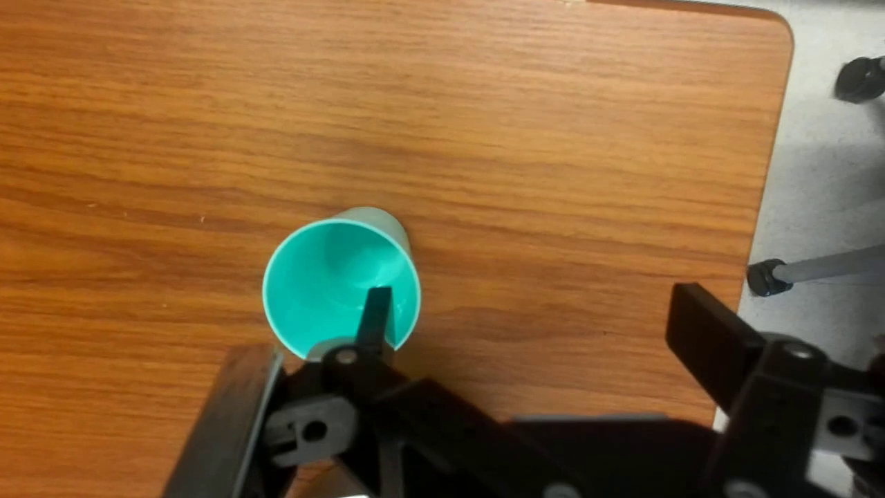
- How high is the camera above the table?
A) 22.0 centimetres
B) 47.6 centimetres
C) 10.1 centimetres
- A) 22.0 centimetres
